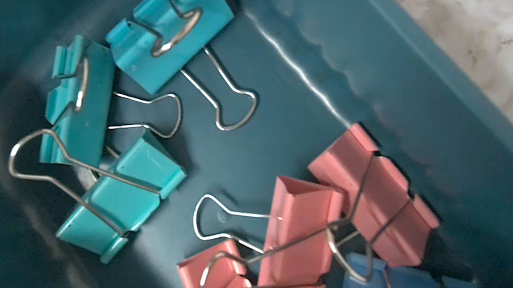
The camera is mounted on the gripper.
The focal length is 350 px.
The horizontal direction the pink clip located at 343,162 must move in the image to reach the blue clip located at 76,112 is left.
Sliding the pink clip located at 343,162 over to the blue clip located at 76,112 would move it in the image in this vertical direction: up.
